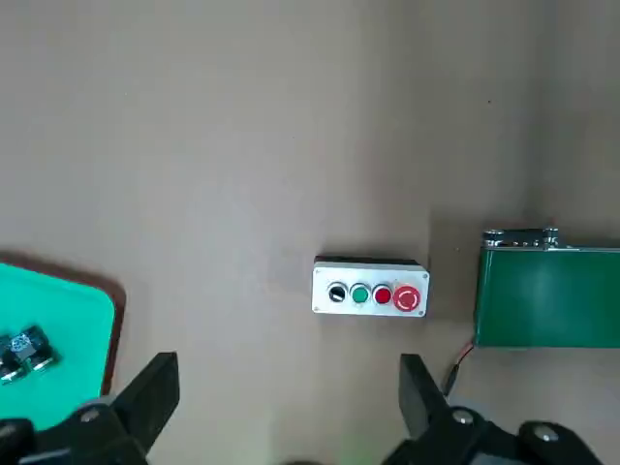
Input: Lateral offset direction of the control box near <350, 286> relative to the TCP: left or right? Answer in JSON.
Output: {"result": "right"}
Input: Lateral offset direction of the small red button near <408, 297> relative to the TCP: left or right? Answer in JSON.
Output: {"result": "right"}
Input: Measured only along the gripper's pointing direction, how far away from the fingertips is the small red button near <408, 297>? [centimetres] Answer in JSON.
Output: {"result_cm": 38}
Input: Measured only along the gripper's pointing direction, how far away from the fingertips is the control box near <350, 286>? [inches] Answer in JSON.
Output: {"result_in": 15}
